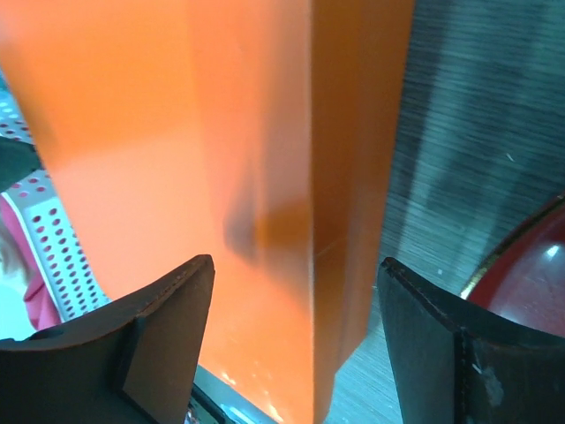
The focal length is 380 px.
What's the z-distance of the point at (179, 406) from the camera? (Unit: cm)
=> 11.1 cm
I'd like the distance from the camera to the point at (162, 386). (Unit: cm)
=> 9.6 cm
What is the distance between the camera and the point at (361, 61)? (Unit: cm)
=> 11.3 cm
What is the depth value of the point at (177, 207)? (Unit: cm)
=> 16.7 cm
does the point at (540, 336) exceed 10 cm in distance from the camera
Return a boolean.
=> false
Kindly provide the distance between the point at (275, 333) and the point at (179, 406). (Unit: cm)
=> 6.1 cm
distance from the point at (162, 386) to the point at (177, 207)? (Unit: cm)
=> 8.6 cm
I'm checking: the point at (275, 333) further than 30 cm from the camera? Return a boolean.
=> false
